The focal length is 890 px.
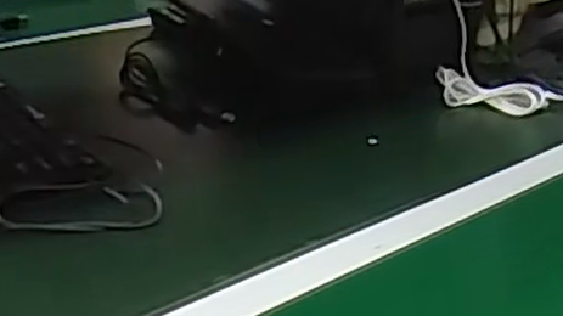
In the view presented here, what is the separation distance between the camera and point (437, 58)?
1.04 m

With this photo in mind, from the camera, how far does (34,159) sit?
745mm

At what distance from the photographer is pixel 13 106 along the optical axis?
0.84 metres

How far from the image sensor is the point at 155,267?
0.67m

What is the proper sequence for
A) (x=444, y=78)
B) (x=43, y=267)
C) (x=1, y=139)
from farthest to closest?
1. (x=444, y=78)
2. (x=1, y=139)
3. (x=43, y=267)

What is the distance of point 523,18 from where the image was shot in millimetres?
1237

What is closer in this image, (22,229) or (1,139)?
(22,229)

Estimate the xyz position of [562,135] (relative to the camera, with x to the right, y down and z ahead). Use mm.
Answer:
(331, -26, 1055)

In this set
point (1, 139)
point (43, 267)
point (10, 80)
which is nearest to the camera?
point (43, 267)

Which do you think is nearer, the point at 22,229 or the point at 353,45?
the point at 22,229

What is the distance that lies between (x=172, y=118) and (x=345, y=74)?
234 millimetres

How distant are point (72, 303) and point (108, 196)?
0.11m

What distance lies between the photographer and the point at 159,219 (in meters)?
0.70

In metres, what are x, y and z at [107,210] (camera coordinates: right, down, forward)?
(-0.139, 0.042, 0.703)

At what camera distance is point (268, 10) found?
3.623 feet

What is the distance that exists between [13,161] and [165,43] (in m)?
0.44

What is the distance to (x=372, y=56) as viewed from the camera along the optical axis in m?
1.04

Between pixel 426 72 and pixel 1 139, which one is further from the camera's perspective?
pixel 426 72

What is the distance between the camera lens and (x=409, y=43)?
1.04m

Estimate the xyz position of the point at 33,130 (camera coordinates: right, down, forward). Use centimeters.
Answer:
(-22.3, -2.4, 79.5)

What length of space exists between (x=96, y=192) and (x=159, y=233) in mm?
66

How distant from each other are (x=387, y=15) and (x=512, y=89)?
0.570ft

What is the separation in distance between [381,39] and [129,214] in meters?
0.45
